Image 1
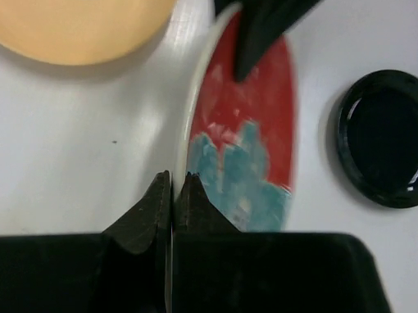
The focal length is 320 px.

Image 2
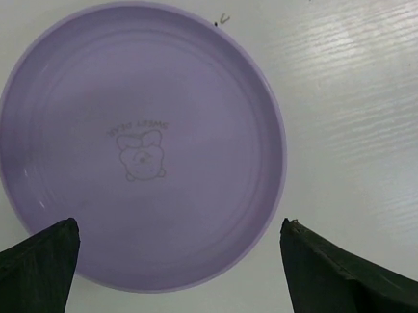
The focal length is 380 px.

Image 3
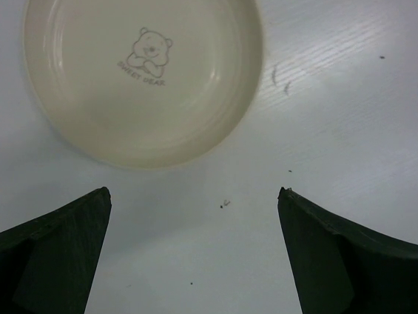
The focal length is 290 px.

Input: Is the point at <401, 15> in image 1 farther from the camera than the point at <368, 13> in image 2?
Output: yep
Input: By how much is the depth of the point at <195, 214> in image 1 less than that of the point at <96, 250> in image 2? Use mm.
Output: 191
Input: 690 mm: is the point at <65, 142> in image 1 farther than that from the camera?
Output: nope
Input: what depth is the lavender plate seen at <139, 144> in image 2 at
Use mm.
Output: 273
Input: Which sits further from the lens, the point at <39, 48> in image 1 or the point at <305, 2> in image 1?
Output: point at <39, 48> in image 1
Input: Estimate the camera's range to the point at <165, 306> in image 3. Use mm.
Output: 309
